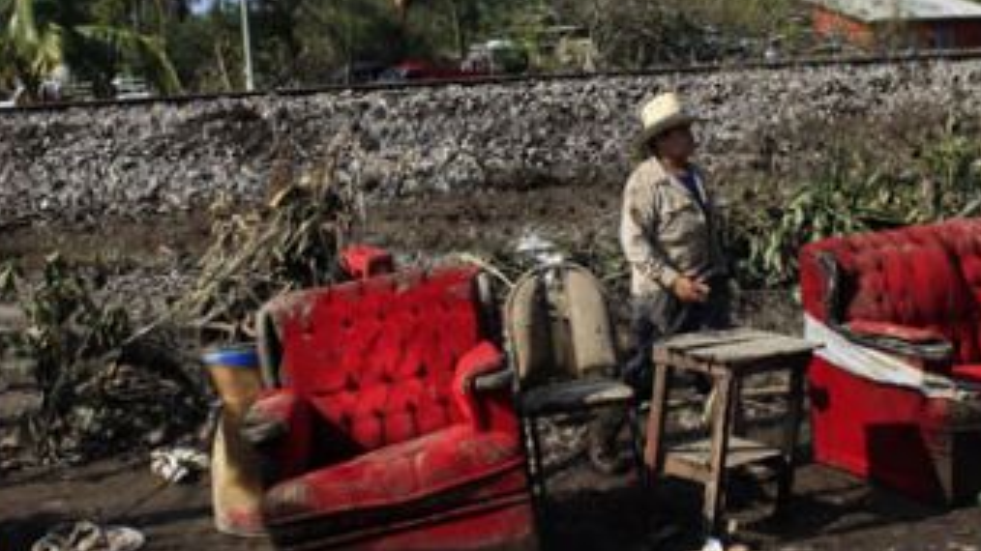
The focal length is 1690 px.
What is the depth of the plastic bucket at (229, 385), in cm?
756.2
